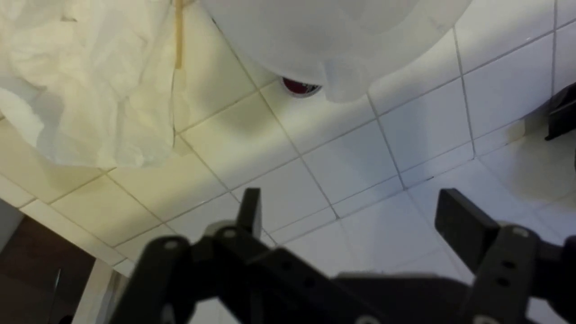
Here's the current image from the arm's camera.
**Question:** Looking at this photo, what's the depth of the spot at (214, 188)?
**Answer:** Approximately 45.7 centimetres.

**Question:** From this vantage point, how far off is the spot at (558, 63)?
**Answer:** Close to 41.4 centimetres.

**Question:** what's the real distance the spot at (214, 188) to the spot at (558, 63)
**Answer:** Somewhere around 47.0 centimetres.

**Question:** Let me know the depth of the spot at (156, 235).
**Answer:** 49.7 centimetres.

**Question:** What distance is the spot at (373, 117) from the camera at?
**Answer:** 42.2 centimetres, roughly.

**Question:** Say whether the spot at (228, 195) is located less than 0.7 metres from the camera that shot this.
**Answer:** Yes.

